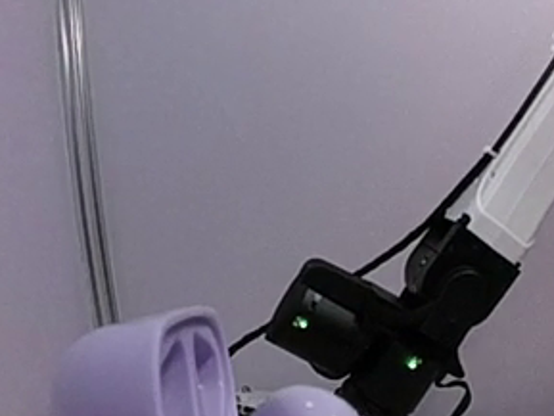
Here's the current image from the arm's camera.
Q1. The spot at pixel (549,303) and the spot at pixel (85,129): how much farther off is the second one? (in m) Roughly is fine. Number only.
A1. 0.21

Q2. If you measured from the camera, would the spot at pixel (386,158) or the spot at pixel (133,171) be closer?
A2. spot at pixel (386,158)

Q3. What's the distance to the spot at pixel (307,190) from the camera position? (in m) Roughly is fine. Number only.
A3. 0.86

Q4. Determine whether the spot at pixel (470,94) is positioned farther from the camera than the spot at pixel (52,198). Answer yes or no.
A4. No

